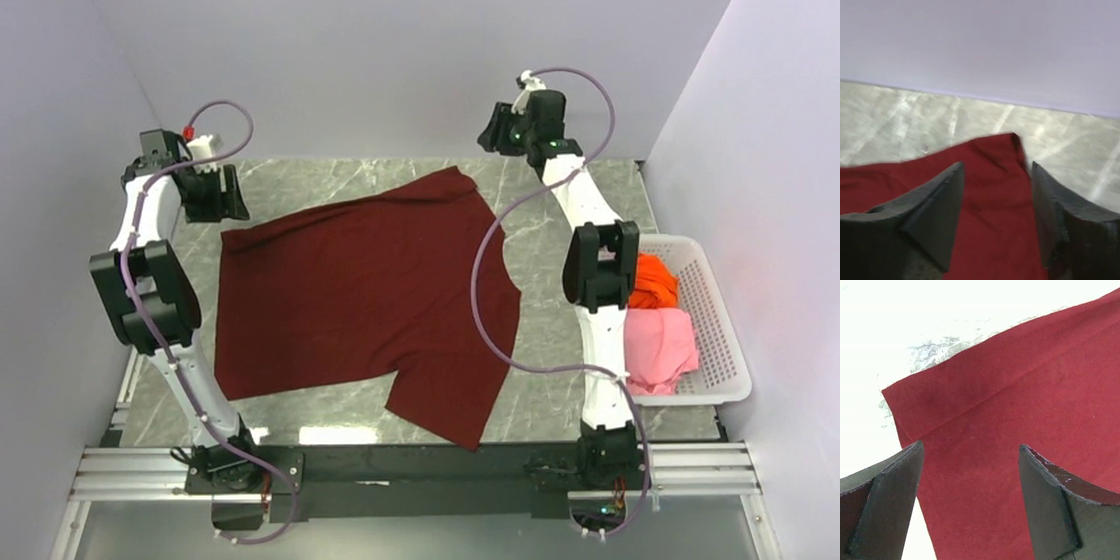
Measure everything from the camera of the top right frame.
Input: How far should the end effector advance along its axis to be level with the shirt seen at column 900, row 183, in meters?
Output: Approx. 0.093 meters.
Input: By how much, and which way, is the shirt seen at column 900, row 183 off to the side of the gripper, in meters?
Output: 0.155 meters to the left.
